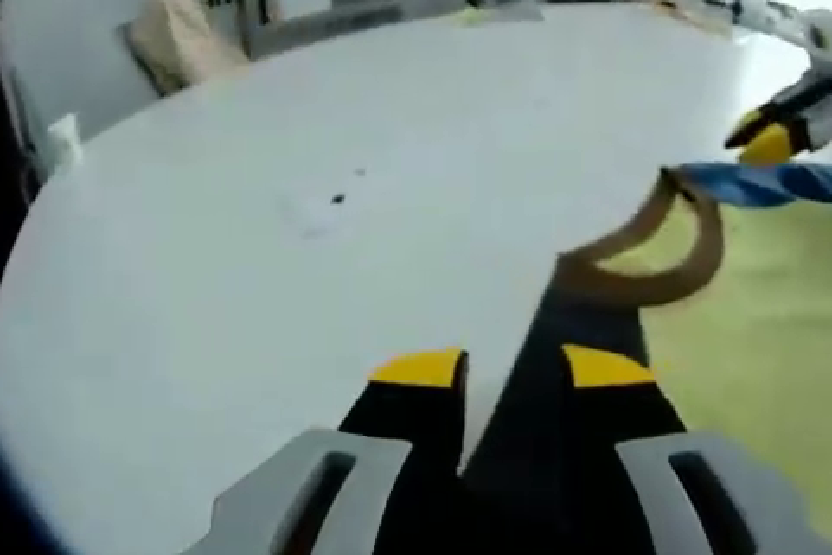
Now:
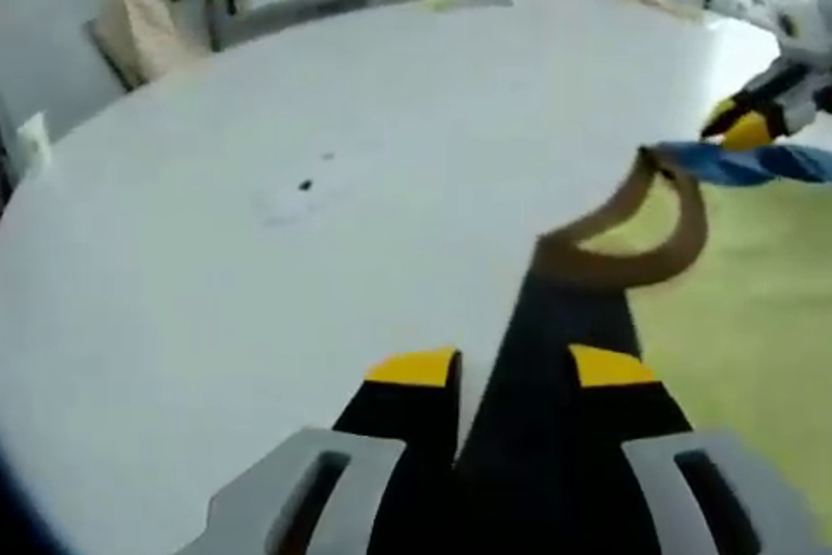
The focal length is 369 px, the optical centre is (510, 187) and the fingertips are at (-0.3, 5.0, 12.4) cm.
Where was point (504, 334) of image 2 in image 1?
[520, 346]
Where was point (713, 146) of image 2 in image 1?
[734, 165]
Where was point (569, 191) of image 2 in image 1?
[593, 207]
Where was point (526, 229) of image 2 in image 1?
[548, 246]
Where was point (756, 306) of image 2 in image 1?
[771, 327]
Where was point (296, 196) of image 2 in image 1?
[322, 206]
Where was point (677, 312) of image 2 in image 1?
[689, 331]
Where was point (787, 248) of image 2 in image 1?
[805, 270]
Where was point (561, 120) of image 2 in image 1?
[587, 138]
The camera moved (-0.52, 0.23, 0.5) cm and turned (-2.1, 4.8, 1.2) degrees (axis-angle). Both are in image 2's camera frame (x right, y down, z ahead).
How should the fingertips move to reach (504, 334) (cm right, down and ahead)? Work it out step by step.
Match in image 1: (520, 346)
Lens distortion: small
Without the rotation = (520, 346) rotated by (2.1, -4.8, -1.2) degrees = (492, 330)
Disparity in x = 492 - 504 = -12 px
Pixels from centre = 492 - 510 = -18 px
Depth = (focal length × move right - pixels from centre × move ahead) / disparity = (369 × (-0.52) - (-18) × 0.5) / (-12) = (-191.88 - (-9)) / (-12) = -182.88 / (-12) = 15.2 cm
Right of the camera ≈ -0.2 cm
Down from the camera ≈ 6.4 cm
Offset = (right, down, depth) - fingertips = (-0.2, 6.4, 15.2) - (-0.3, 5.0, 12.4) = (0.1, 1.4, 2.8) cm
Between the fingers? no
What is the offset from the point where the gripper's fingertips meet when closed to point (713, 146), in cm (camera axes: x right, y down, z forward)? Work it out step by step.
Match in image 1: (734, 165)
Lens distortion: too large to triangulate
Estimated depth ≈ 27.8 cm
Right of the camera ≈ 17.3 cm
Down from the camera ≈ -3.5 cm
Offset = (right, down, depth) - fingertips = (17.3, -3.5, 27.8) - (-0.3, 5.0, 12.4) = (17.6, -8.5, 15.4) cm
Between the fingers? no
